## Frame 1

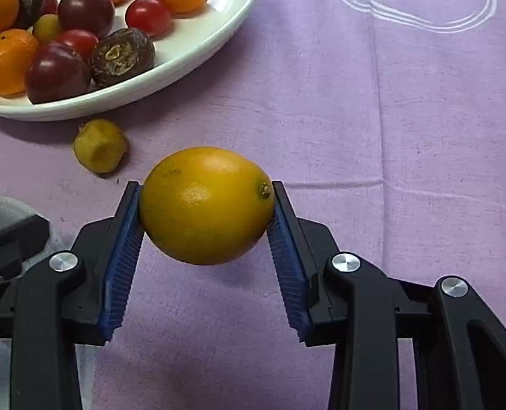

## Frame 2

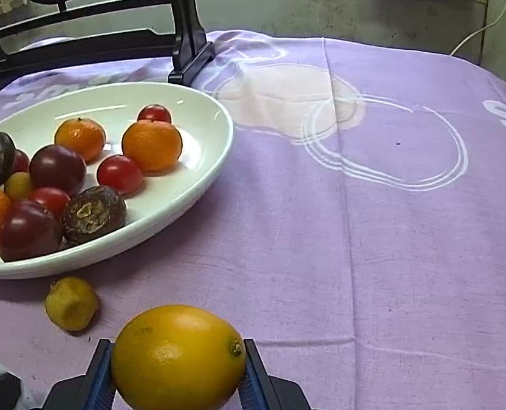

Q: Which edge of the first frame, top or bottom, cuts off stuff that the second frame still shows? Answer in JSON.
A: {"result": "top"}
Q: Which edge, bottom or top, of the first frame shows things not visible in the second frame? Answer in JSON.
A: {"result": "bottom"}
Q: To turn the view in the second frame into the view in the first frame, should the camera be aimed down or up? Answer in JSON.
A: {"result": "down"}
